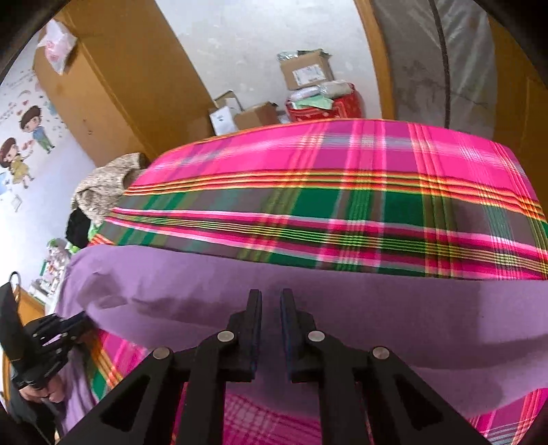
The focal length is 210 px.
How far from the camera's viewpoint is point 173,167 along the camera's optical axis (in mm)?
376

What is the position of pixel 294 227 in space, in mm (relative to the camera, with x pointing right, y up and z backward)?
(19, 10, -174)

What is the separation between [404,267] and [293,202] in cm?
11.4

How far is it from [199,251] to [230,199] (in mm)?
70

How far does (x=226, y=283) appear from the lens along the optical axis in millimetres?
155

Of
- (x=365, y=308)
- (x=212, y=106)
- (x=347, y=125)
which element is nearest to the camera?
(x=365, y=308)

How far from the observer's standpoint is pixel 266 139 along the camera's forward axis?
0.951ft

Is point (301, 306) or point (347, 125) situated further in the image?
point (347, 125)

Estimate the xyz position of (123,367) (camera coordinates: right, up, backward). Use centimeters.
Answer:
(-15.2, -13.1, -14.4)

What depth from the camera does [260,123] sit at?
849 mm

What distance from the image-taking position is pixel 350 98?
661 millimetres

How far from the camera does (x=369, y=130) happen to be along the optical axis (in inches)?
8.83

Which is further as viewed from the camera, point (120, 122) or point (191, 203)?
point (120, 122)

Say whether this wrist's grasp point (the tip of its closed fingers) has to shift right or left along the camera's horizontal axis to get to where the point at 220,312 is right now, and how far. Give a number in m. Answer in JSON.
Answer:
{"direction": "left", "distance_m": 0.038}

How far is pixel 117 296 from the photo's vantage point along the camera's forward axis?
0.194 metres

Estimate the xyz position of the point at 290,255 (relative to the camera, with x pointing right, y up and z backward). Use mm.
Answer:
(14, -12, -159)

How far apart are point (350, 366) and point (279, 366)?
0.187 feet

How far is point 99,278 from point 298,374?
31.5 centimetres

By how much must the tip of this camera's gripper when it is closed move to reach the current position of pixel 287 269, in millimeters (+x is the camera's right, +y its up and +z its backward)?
(10, 16, -16)

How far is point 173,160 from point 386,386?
0.488 meters

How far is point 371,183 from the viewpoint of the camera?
174 mm

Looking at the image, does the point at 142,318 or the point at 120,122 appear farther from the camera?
the point at 120,122

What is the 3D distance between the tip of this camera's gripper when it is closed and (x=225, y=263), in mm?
58

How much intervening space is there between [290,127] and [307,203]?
0.170m

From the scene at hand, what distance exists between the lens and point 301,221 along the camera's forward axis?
17.5 centimetres

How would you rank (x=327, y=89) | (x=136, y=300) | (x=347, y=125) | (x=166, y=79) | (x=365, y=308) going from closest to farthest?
(x=365, y=308) → (x=136, y=300) → (x=347, y=125) → (x=327, y=89) → (x=166, y=79)

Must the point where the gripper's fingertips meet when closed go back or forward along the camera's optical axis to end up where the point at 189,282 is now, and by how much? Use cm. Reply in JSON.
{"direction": "forward", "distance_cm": 3.9}
